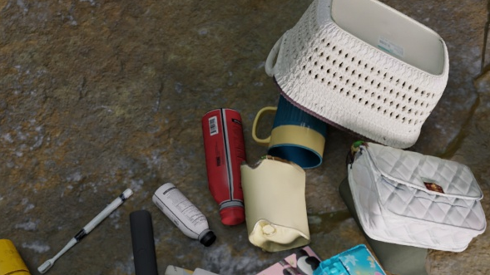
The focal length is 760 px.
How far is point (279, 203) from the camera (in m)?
1.064
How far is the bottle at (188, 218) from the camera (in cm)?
115.0
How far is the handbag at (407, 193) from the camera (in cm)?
104.9
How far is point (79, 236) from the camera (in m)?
1.169
